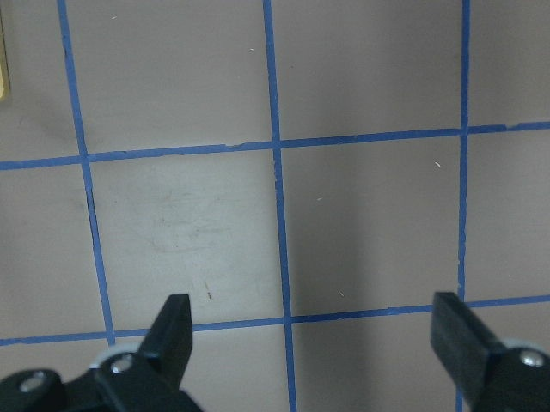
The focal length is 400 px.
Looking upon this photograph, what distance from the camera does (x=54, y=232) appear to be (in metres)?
0.508

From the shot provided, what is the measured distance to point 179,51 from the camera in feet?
1.556

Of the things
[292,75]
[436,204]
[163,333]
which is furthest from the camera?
[436,204]

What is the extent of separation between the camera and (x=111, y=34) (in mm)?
468

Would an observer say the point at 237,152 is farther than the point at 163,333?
Yes

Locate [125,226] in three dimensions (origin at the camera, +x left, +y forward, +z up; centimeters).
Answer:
(19.8, 51.0, -2.8)

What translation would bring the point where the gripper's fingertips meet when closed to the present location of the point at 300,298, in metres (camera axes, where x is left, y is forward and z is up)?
(-0.013, 0.377, -0.087)

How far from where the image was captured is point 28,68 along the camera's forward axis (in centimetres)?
47.1

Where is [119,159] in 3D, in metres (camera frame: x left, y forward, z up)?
(0.199, 0.494, 0.056)

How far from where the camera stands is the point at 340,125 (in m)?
0.498

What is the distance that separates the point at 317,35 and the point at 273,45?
53 millimetres

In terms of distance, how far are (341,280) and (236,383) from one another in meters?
0.205

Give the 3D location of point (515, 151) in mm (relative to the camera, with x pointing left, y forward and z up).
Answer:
(-298, 514, 68)

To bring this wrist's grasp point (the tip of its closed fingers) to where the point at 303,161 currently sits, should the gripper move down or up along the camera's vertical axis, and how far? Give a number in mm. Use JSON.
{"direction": "up", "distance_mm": 92}

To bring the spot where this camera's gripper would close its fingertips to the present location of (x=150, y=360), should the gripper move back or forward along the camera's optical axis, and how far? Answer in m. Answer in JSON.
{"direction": "back", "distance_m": 0.050}

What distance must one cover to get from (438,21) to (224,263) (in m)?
0.399

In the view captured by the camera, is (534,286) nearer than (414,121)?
No

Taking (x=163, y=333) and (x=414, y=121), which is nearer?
(x=163, y=333)

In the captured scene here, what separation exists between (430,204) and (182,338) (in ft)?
1.481

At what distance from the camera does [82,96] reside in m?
0.479

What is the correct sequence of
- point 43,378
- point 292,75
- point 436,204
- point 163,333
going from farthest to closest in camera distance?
1. point 436,204
2. point 292,75
3. point 163,333
4. point 43,378

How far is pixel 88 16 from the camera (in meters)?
0.463

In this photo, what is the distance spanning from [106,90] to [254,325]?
35.1 centimetres

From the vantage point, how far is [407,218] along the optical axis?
52.3cm

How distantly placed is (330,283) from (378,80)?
26.6 cm

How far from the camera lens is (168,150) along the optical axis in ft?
1.623

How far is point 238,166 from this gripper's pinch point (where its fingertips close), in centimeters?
35.9
